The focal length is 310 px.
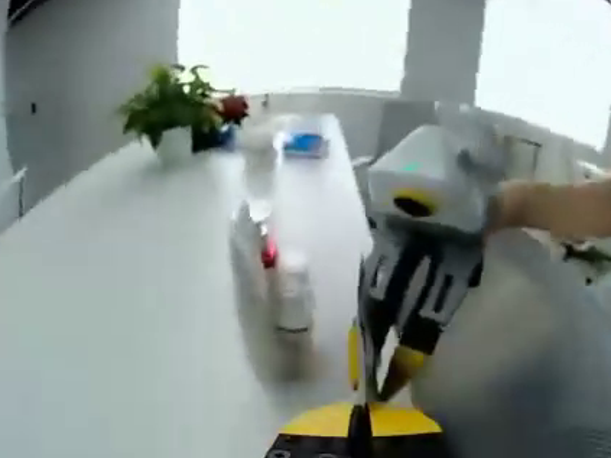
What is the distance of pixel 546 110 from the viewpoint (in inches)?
75.71

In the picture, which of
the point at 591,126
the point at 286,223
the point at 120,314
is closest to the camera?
the point at 120,314

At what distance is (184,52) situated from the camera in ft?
6.240

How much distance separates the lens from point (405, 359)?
18.1cm

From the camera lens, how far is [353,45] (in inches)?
76.94

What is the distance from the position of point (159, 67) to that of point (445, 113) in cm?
104.0

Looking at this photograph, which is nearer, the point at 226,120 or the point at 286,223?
the point at 286,223

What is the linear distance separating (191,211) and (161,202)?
0.118 metres

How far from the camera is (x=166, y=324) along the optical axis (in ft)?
1.158

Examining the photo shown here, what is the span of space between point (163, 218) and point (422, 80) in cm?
213.4

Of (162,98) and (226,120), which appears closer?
(162,98)

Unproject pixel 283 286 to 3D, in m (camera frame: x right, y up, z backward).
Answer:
(-0.017, -0.044, -0.236)

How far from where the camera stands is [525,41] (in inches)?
66.38

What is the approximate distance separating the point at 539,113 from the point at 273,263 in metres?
2.831

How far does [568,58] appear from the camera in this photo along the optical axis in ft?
5.353

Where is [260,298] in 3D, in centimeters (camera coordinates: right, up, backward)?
(-3.2, -4.7, -20.9)

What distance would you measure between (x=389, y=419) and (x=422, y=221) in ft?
0.452

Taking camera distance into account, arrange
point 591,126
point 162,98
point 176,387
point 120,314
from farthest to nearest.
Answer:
point 591,126 > point 162,98 > point 120,314 > point 176,387

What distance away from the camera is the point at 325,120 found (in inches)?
59.81

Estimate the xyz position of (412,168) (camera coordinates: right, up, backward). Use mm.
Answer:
(59, 36, -165)

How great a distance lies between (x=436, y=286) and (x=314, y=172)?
0.673 metres

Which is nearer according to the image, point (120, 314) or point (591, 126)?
point (120, 314)

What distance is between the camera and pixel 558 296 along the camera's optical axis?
0.644ft
